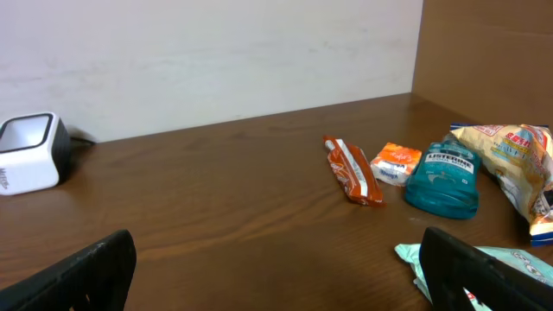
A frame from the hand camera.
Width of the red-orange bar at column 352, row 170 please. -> roughly 5.0 centimetres
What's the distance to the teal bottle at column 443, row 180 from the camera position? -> roughly 34.0 centimetres
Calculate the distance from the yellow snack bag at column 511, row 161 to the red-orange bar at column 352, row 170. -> roughly 19.8 centimetres
